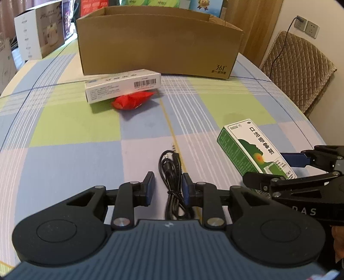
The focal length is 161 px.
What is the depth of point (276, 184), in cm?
11.1
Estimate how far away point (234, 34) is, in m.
0.259
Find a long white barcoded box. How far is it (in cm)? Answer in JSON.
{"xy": [122, 85], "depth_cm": 22.4}
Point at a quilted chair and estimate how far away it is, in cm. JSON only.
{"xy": [296, 69], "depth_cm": 59.8}
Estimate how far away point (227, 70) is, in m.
0.332
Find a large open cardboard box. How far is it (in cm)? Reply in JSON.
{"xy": [159, 43], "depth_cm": 26.7}
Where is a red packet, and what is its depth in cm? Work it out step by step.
Pixel: (133, 100)
Edge pixels: (112, 105), (150, 97)
Span in pixels = sqrt((150 - 112)**2 + (105 - 97)**2) = 39 px
Real span ~ 5.8 cm
Distance from the camera = focal length * real span / span in pixels = 161 * 5.8 / 39 = 23.9 cm
